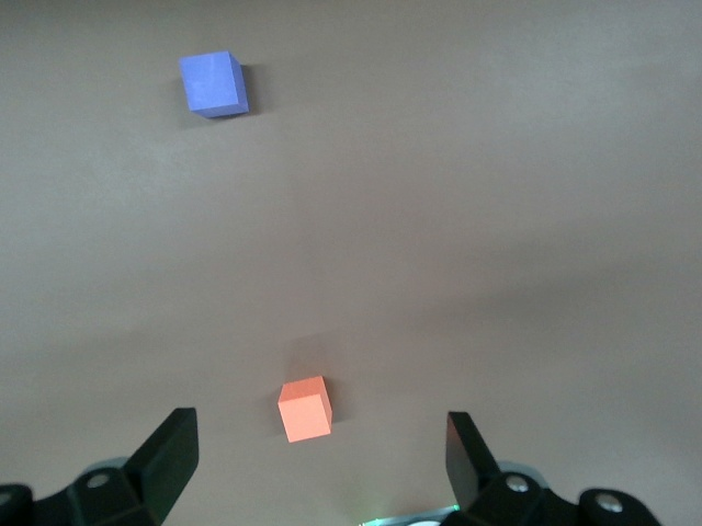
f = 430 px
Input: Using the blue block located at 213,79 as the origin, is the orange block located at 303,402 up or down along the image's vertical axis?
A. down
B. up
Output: A.
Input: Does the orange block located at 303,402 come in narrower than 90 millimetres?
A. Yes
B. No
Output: A.
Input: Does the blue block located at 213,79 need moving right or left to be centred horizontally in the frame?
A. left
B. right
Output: B.
